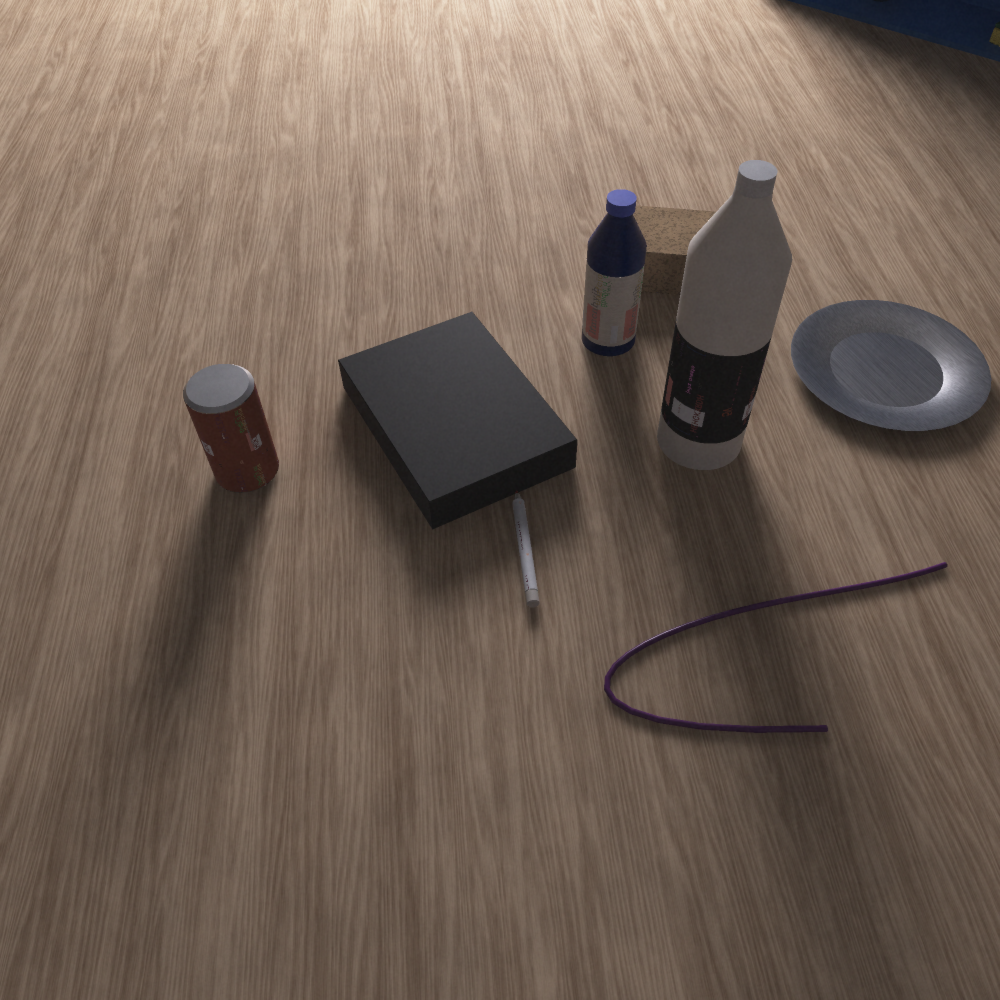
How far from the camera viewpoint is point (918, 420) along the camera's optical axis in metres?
0.960

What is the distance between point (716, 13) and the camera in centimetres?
160.2

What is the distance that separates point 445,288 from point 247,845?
0.690 metres

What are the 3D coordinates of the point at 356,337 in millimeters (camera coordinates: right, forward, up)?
(-169, 1079, 191)

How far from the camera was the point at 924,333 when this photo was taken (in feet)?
3.446

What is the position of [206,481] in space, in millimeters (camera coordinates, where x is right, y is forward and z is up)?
(-301, 942, 19)

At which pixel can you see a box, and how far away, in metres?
(457, 418), 0.931 metres

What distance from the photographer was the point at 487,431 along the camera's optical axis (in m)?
0.919

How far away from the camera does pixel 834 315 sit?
1068 mm

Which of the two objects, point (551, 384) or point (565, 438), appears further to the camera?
point (551, 384)

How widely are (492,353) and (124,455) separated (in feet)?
1.326

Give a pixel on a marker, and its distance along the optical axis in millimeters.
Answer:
[525, 552], 863 millimeters

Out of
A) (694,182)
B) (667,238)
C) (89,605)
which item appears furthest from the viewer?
(694,182)

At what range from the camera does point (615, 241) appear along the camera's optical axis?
0.941 m

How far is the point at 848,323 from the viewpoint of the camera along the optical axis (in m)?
1.064

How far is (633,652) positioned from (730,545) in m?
0.157

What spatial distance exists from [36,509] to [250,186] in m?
0.589

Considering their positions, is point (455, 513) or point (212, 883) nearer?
point (212, 883)

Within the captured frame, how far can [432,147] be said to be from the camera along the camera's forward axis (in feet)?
4.400
